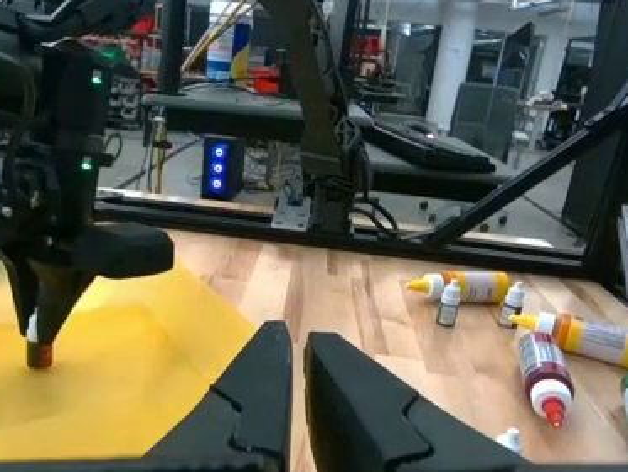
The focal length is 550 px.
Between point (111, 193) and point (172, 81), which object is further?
point (172, 81)

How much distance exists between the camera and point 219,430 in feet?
0.205

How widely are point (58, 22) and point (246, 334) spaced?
0.765 feet

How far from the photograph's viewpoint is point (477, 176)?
114.7cm

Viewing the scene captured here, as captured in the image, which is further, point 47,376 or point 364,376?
point 47,376

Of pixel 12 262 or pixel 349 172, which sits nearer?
pixel 12 262

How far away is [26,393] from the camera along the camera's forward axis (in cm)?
39.4

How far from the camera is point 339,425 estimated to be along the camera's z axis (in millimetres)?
78

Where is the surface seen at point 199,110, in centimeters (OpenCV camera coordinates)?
(-23.9, -25.9, 111.6)

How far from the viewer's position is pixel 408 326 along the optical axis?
23.36 inches

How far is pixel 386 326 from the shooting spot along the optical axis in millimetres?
587

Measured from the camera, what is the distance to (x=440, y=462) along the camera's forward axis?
0.058 m

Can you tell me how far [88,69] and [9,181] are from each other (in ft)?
0.283

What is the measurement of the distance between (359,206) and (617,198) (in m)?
0.347

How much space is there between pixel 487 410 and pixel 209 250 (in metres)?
0.396

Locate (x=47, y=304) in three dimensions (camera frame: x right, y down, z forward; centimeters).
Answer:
(-19.2, 4.9, 37.2)

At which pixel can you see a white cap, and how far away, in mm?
(32,329), 379 mm

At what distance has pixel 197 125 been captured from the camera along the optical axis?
1.129 meters
